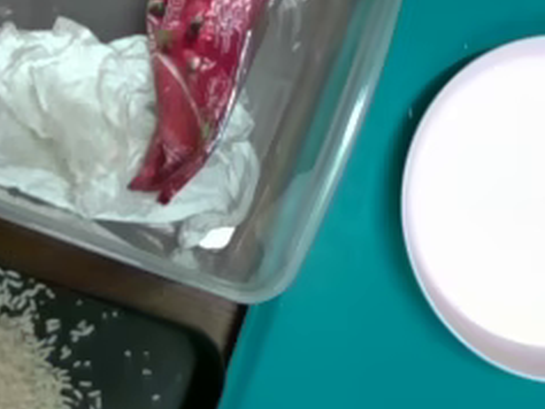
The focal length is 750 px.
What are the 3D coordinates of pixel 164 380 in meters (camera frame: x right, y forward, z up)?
(-0.056, 0.390, -0.090)

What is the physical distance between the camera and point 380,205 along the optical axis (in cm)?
41.0

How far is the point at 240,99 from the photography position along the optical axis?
0.394 m

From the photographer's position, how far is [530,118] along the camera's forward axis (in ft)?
1.385

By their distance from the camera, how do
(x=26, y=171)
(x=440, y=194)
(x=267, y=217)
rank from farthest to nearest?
1. (x=440, y=194)
2. (x=267, y=217)
3. (x=26, y=171)

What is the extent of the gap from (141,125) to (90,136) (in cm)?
2.4

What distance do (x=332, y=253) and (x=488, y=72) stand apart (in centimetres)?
13.2

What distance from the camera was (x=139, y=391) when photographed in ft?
1.271

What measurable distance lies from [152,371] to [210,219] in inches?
3.40

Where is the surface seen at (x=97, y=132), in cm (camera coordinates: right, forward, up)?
(-8.0, 33.7, 3.3)

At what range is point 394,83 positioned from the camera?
0.412 metres

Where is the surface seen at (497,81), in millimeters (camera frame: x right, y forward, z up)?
(124, 415, 68)

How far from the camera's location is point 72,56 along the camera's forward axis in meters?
0.336

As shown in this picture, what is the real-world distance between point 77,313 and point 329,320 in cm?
13.2

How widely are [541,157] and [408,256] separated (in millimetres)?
95

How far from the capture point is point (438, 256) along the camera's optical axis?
412 mm

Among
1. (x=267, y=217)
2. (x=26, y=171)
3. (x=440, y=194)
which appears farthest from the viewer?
(x=440, y=194)

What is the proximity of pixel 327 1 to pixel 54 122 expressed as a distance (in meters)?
0.162

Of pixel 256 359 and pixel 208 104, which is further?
pixel 256 359

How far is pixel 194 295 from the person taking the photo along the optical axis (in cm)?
39.4

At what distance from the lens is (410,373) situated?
413 mm

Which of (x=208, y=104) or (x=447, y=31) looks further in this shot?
(x=447, y=31)

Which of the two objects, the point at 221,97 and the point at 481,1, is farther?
the point at 481,1
